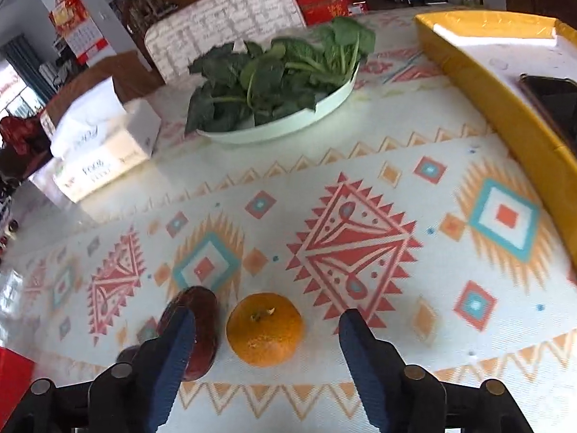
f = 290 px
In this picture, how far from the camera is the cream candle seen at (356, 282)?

no cream candle in this image

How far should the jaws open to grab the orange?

approximately 3.3 centimeters

